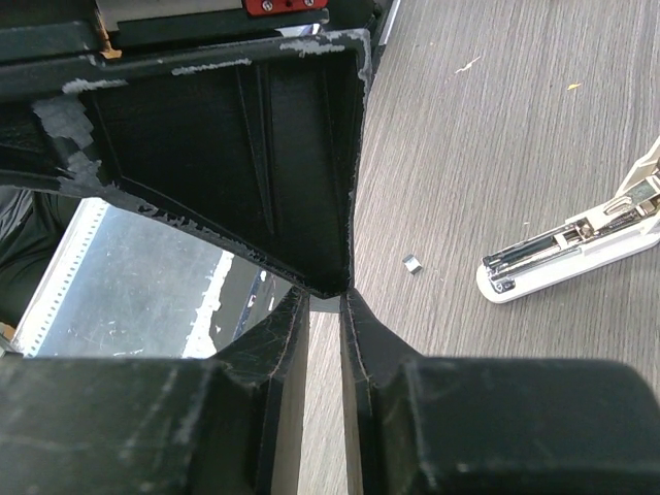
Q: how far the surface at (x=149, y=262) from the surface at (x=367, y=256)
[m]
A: 0.328
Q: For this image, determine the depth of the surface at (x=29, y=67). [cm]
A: 6.5
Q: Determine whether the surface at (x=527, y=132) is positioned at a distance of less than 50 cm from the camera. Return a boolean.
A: True
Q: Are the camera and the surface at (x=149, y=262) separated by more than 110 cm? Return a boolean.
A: False
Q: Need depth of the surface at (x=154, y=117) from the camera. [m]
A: 0.087
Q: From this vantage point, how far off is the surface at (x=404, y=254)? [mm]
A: 321
